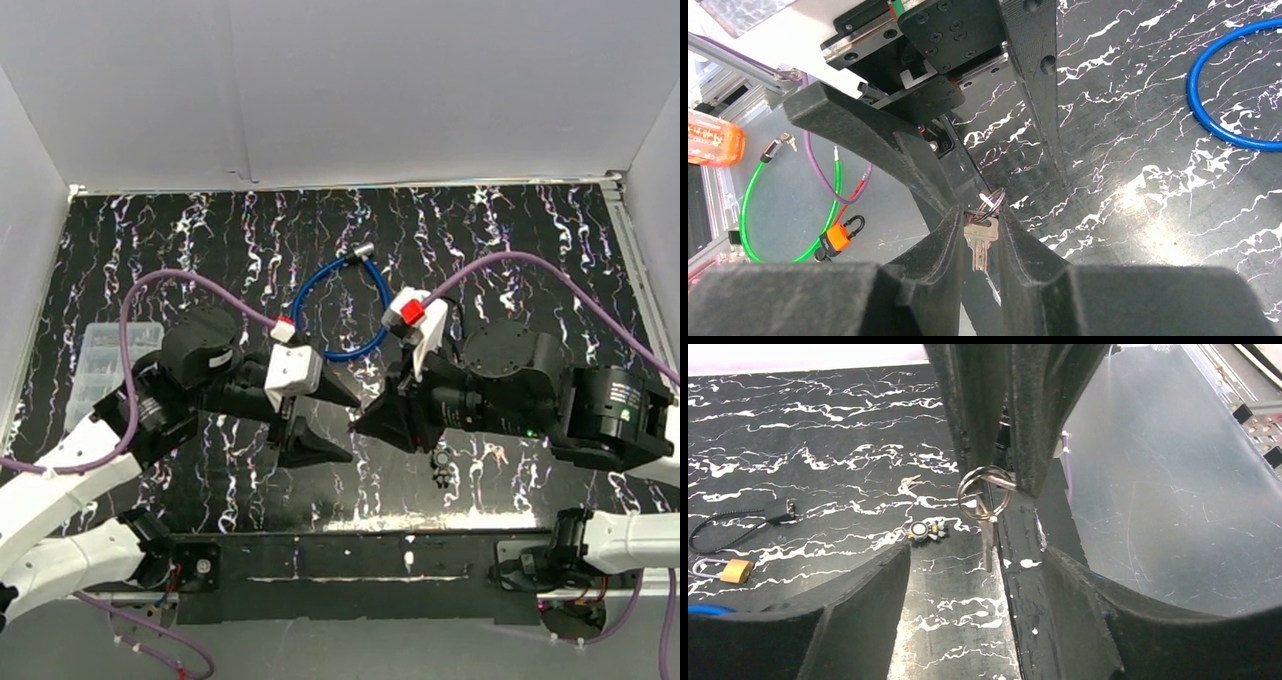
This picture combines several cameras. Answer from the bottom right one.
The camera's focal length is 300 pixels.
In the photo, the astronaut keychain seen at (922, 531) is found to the left of the gripper.
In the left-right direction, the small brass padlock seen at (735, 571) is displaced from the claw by 31 cm left.
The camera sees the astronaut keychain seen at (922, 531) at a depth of 42 cm.
